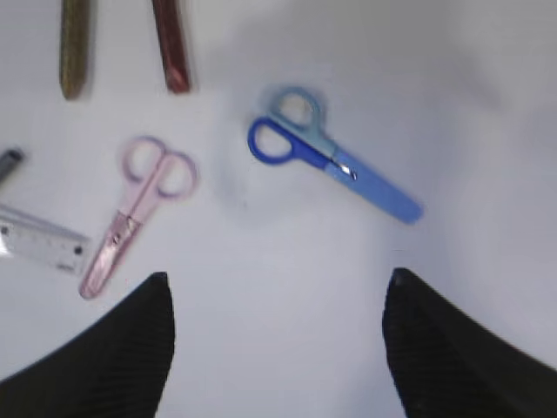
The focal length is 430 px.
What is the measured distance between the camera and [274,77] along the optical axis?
0.270 m

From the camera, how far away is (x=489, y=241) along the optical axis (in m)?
0.272

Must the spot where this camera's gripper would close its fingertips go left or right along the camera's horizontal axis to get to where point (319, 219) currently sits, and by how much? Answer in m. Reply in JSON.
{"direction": "right", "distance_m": 0.027}

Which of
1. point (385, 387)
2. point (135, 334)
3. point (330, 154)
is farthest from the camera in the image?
point (385, 387)

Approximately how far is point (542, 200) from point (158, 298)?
25.1 cm

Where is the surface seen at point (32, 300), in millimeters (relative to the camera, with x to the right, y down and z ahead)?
(-176, 76, 306)

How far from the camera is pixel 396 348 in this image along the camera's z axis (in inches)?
4.32

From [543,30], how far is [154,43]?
0.236m

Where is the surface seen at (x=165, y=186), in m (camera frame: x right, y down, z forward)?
(-0.076, -0.004, 0.285)

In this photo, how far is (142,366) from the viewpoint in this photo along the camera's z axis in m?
0.095

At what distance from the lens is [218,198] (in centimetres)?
28.4

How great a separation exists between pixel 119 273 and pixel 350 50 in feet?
0.699

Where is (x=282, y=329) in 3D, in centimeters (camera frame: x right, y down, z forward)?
(0.1, 9.3, 29.3)

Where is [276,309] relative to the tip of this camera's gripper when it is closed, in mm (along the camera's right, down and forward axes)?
(-2, 54, 170)

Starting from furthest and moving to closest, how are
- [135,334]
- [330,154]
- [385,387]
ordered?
[385,387], [330,154], [135,334]

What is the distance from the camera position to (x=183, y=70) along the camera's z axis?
267 millimetres

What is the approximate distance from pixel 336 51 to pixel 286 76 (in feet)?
0.111

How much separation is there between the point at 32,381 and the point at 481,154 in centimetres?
26.1

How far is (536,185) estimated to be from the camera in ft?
0.869

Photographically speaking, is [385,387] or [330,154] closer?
[330,154]

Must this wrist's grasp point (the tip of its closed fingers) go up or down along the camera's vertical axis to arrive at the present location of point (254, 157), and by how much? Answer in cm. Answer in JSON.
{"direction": "up", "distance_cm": 4.8}

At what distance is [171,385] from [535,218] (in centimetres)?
26.8

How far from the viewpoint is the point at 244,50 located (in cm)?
27.0

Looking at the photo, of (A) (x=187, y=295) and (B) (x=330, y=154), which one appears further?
(A) (x=187, y=295)

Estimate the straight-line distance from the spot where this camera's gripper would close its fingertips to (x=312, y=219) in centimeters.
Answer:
16.1

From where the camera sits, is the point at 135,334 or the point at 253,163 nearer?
the point at 135,334

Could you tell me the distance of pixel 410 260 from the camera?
0.913ft
